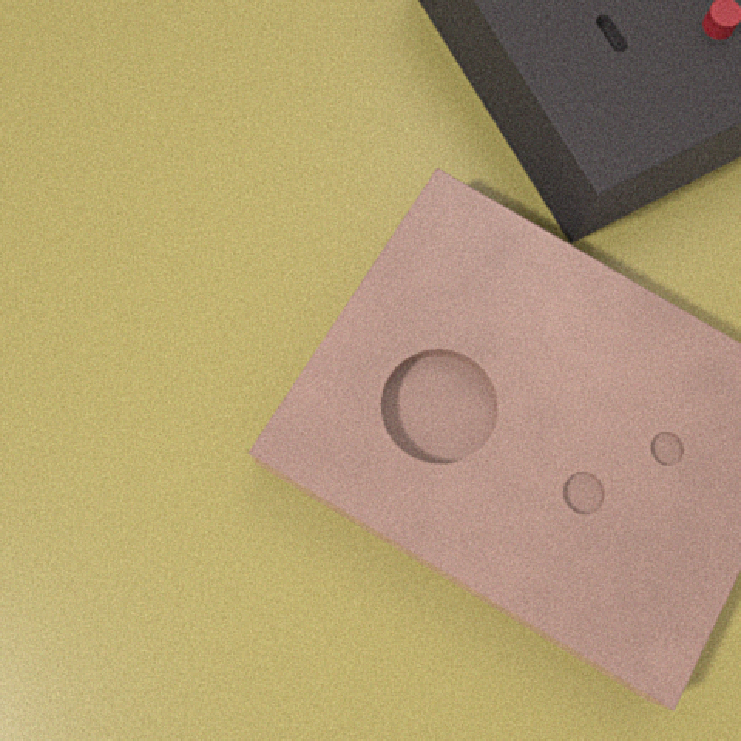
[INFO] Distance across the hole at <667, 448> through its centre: 0.012 m
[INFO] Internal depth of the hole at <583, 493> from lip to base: 0.003 m
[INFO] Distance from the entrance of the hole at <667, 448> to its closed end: 0.003 m
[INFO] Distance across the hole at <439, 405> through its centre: 0.039 m
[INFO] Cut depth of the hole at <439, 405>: 0.009 m
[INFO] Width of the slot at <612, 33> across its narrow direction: 0.006 m
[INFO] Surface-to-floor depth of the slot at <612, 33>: 0.006 m
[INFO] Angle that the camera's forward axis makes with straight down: 14 degrees
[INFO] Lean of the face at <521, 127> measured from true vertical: 0 degrees
